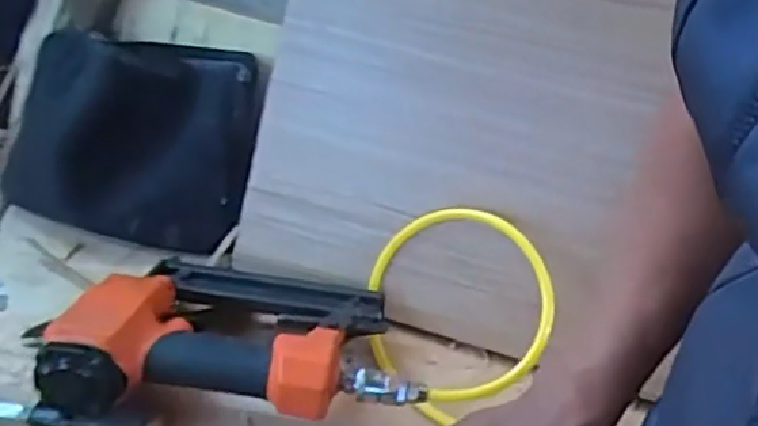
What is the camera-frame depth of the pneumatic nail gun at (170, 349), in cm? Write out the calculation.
Edges: (34, 388), (424, 390)
True size across the line of sight: about 29.0 cm
Size in pixels = sqrt((424 - 34)^2 + (390 - 388)^2) = 390 px
Focal length: about 750 px
Depth = focal length * true size / size in pixels = 750 * 29.0 / 390 = 55.8 cm
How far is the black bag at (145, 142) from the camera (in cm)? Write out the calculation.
Edges: (23, 115), (251, 158)
True size across the line of sight: about 21.5 cm
Size in pixels = sqrt((251 - 23)^2 + (158 - 115)^2) = 232 px
Depth = focal length * true size / size in pixels = 750 * 21.5 / 232 = 69.5 cm
